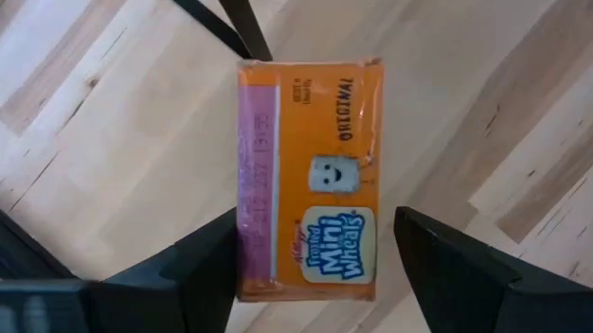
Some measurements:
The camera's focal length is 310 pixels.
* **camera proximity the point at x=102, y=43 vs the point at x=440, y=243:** the point at x=440, y=243
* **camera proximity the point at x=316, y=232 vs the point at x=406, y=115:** the point at x=316, y=232
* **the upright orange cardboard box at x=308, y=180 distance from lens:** 8.4 cm
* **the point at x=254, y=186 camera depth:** 8.6 cm
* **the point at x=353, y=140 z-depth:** 8.3 cm
